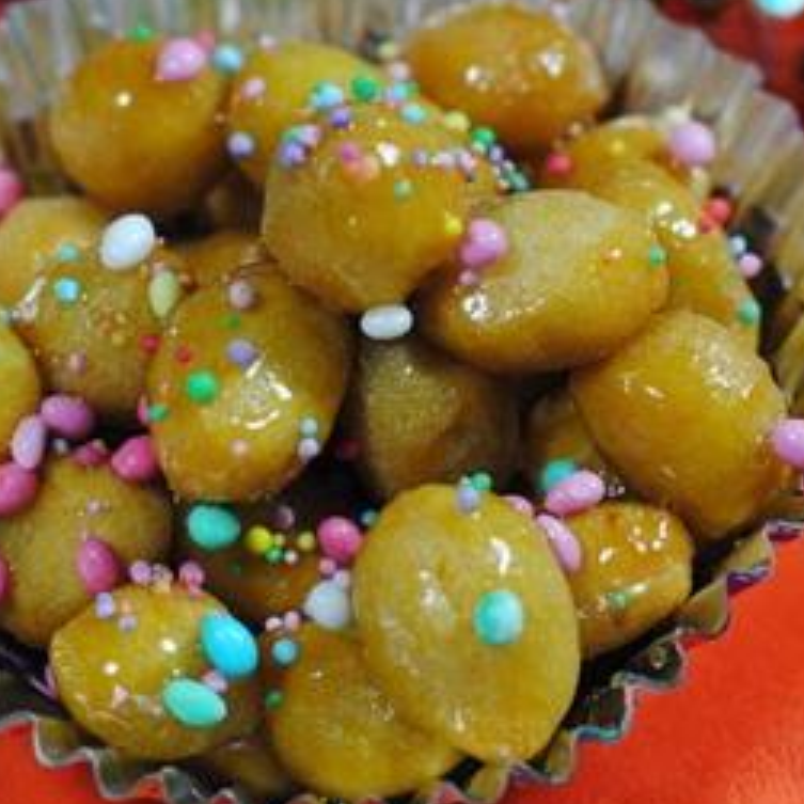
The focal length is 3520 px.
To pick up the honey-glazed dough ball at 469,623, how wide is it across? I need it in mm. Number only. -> 12
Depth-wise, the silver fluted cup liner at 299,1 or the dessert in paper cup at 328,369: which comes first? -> dessert in paper cup
